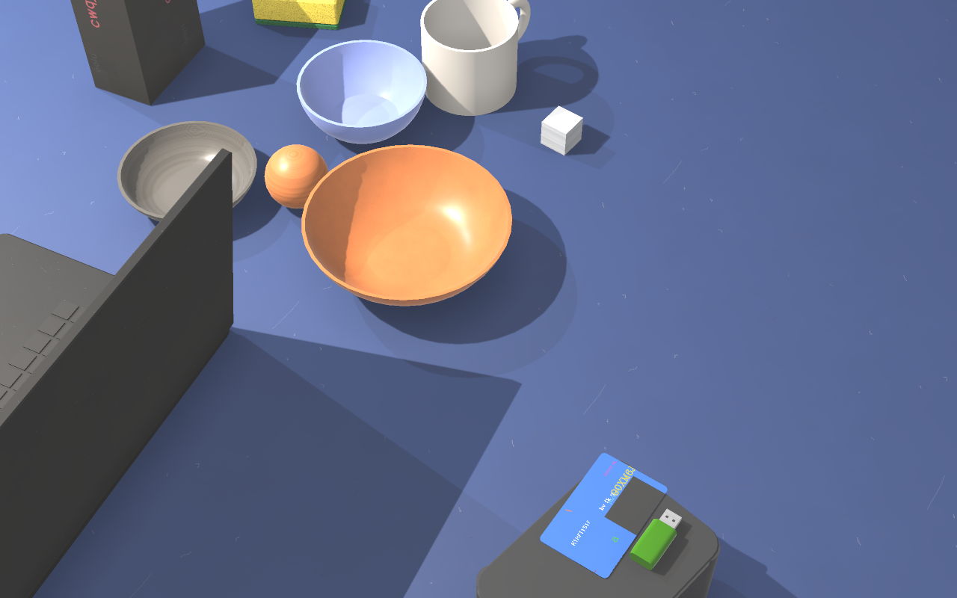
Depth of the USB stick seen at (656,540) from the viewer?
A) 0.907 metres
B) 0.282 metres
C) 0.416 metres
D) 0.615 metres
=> A) 0.907 metres
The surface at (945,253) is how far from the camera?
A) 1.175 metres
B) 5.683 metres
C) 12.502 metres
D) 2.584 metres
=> A) 1.175 metres
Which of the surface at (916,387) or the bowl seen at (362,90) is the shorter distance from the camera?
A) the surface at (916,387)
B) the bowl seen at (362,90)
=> A) the surface at (916,387)
